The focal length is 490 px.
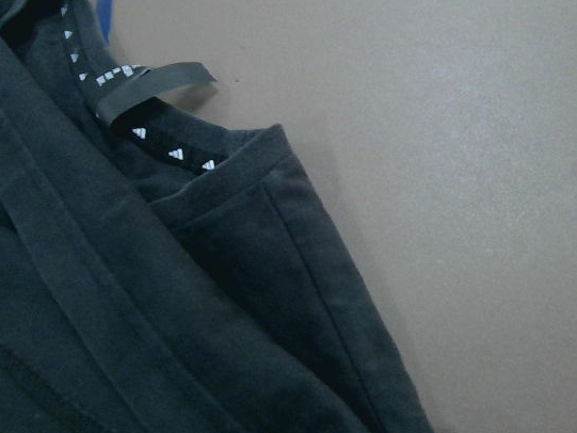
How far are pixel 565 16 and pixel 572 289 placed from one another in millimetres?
126

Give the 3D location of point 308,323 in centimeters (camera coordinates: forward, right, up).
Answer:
(17.0, 0.7, -3.7)

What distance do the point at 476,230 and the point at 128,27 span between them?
21.5 cm

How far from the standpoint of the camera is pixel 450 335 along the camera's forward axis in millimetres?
167

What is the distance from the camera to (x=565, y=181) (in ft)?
0.593

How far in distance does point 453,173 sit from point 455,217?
1.9 cm

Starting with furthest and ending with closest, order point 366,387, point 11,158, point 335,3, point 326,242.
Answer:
1. point 335,3
2. point 11,158
3. point 326,242
4. point 366,387

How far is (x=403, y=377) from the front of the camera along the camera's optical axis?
15.4 cm

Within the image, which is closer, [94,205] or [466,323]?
[466,323]

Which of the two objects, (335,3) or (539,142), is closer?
(539,142)

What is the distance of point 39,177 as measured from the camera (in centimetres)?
21.2

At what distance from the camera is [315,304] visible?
0.562ft

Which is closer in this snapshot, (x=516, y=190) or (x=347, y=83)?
(x=516, y=190)

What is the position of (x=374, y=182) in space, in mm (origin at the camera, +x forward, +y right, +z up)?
(198, 35, 14)

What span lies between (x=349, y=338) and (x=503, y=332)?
5.2 cm

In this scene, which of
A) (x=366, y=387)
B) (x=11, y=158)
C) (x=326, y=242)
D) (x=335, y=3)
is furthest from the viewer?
(x=335, y=3)

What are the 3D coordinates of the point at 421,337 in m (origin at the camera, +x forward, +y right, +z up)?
(0.169, 0.046, -0.042)

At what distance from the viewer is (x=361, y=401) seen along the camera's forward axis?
156mm

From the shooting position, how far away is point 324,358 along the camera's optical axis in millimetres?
165

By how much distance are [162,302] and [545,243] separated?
137 millimetres

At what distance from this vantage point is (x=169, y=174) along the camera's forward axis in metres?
0.216

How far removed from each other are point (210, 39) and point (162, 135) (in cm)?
6.7

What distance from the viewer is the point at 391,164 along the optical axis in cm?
20.0
